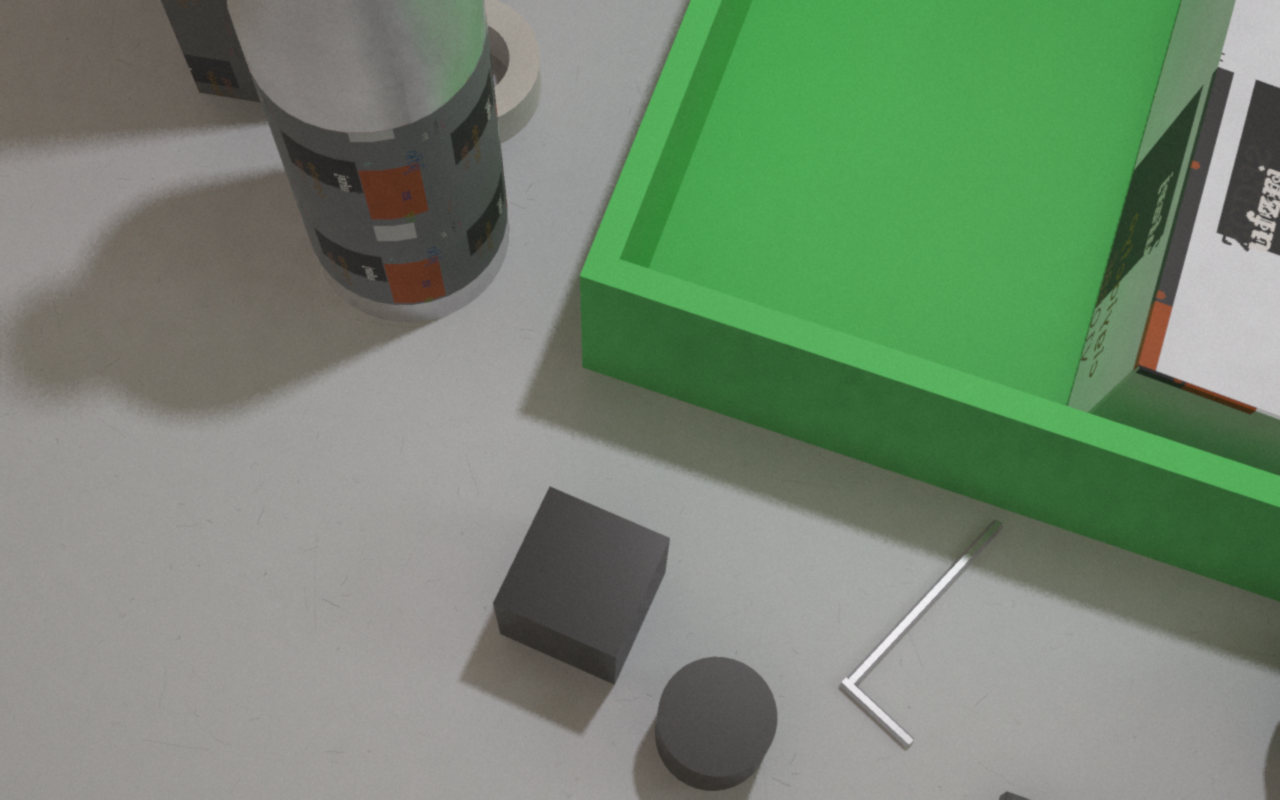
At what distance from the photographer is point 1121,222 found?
60.7 centimetres

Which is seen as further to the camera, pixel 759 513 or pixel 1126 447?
pixel 759 513

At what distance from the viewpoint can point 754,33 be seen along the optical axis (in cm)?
64.3

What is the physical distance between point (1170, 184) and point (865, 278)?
10.9cm

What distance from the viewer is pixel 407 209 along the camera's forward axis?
523 mm

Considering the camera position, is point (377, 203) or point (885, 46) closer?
point (377, 203)

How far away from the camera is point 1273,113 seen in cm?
54.6

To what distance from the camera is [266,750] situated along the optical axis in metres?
0.548

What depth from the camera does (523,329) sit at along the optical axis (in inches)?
23.67

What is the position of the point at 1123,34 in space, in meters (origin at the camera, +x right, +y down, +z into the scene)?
(0.181, -0.137, 0.646)

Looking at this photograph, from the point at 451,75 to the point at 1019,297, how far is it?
0.768 feet

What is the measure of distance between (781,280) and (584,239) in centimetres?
7.2

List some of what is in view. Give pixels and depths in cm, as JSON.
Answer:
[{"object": "hex key", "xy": [904, 627], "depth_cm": 56.3}]

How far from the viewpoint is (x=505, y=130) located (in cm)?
62.0

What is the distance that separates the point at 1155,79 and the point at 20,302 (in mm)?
417

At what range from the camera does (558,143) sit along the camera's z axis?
2.060 ft

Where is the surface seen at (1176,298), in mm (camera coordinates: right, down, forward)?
(162, -31, 521)
